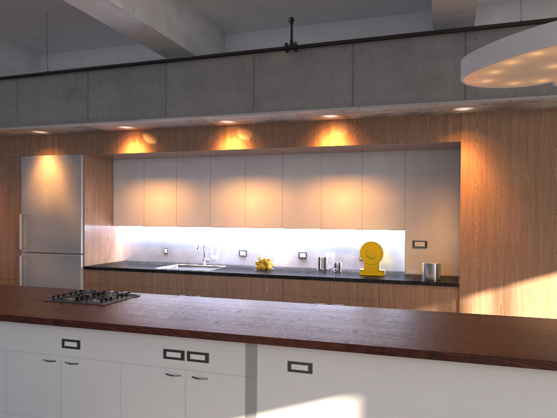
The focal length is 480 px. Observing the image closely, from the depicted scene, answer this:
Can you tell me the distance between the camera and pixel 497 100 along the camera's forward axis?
13.7 feet

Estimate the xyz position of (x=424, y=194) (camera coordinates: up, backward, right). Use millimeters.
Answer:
(278, -5365, 1398)

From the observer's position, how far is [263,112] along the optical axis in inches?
189

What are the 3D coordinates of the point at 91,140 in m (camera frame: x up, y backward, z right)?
(0.99, -5.99, -2.58)

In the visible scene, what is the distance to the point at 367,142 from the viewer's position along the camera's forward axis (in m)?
5.00

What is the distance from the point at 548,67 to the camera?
305cm

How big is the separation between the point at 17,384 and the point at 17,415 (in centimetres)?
24

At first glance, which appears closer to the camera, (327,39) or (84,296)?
(84,296)

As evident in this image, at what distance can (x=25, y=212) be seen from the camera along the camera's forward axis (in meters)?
6.24

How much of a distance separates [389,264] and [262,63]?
2.70 meters

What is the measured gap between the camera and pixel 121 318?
11.3 feet

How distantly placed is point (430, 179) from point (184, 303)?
9.79 feet

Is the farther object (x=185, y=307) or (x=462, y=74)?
(x=185, y=307)

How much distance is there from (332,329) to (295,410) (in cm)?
56

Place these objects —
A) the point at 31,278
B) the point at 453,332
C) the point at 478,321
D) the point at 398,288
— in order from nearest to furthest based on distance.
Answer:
the point at 453,332 < the point at 478,321 < the point at 398,288 < the point at 31,278

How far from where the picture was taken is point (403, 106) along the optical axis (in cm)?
441

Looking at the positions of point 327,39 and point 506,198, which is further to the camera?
point 327,39

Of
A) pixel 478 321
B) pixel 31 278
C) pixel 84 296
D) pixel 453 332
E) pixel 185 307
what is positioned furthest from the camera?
pixel 31 278

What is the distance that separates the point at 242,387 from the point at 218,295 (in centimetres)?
245

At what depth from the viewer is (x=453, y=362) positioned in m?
2.75

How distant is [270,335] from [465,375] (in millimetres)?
1164

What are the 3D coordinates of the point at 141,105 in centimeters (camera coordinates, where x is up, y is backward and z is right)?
(123, -521, -171)

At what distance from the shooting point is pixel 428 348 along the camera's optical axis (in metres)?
2.72
